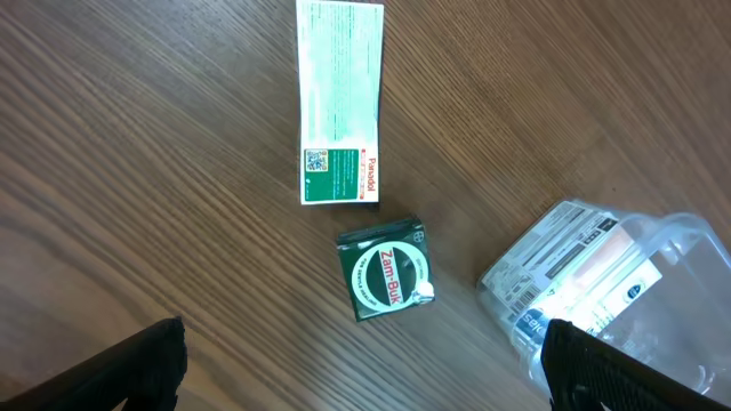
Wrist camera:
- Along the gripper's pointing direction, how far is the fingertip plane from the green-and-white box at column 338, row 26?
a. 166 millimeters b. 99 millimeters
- a. 166 millimeters
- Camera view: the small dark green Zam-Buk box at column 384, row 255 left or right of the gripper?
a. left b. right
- b. right
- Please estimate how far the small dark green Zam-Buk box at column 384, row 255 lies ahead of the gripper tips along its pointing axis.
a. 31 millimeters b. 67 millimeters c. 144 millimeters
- c. 144 millimeters
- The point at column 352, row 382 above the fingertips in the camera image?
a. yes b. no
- b. no
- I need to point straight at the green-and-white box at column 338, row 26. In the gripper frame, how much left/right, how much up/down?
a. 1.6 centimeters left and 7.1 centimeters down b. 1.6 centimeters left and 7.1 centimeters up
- b. 1.6 centimeters left and 7.1 centimeters up
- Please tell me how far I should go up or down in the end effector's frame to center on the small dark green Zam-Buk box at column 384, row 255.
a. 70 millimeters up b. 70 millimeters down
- b. 70 millimeters down
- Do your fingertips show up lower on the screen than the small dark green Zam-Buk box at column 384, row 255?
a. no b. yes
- b. yes
